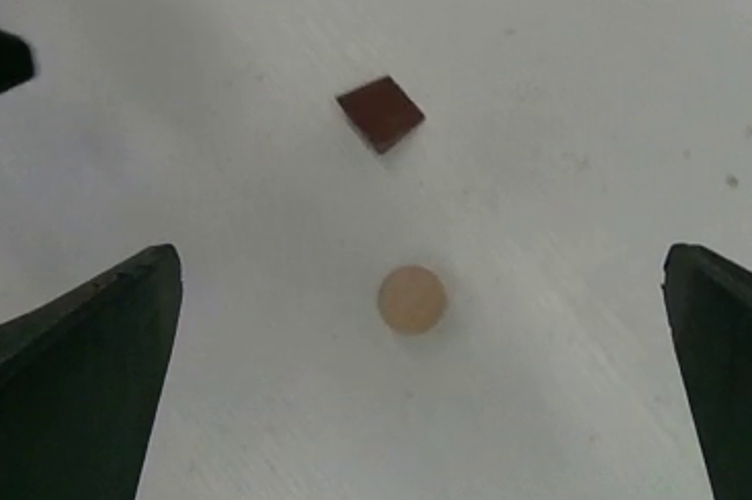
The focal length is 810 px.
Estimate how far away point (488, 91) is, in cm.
38.6
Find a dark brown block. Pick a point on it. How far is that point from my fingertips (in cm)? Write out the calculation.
Where the fingertips would meet: pixel (426, 243), depth ≈ 14.9 cm
Dark brown block: pixel (384, 113), depth ≈ 37.8 cm
Forward = object depth − fingertip depth = 37.8 − 14.9 = 22.9 cm
Right of the fingertips ≈ -2.2 cm
Down from the fingertips ≈ -3.3 cm
Straight-line distance = √(forward² + right² + down²) = √(22.9² + (-2.2)² + (-3.3)²) = 23.2 cm
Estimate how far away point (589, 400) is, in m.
0.361
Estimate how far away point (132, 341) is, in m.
0.125
